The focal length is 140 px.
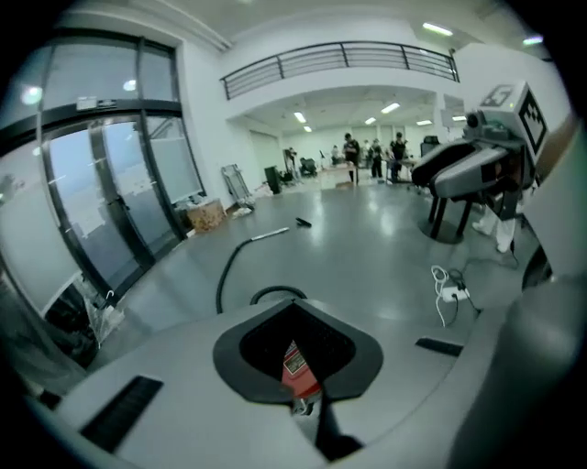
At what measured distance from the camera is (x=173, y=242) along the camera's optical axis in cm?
203.5

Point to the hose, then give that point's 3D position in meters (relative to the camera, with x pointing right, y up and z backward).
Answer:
(228,265), at (-0.659, -0.340, -1.345)

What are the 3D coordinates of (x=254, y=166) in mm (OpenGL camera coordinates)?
(-1301, 2274, -4407)

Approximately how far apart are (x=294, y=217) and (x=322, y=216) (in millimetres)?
432

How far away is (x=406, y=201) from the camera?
1989 millimetres

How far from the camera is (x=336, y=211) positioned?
6.954 feet

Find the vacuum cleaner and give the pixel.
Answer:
(295, 365)

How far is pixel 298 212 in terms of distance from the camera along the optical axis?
7.680 ft

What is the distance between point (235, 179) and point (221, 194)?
0.63m

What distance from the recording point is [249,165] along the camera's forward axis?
412.1cm

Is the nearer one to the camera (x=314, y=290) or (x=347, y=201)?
(x=314, y=290)

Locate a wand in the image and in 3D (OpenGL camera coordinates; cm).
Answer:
(270,234), at (-29.6, -2.1, -181.0)

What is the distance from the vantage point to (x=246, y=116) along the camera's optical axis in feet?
11.62

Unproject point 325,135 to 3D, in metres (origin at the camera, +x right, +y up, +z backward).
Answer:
(1.880, 5.643, -6.960)

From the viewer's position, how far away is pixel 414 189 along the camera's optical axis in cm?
254.1

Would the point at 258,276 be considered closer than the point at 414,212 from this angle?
Yes

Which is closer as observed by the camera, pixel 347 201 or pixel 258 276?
pixel 258 276

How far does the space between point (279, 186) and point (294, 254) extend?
167.63 inches

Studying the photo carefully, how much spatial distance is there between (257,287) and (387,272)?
1.05m

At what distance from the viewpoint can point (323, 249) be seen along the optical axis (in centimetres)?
135.8
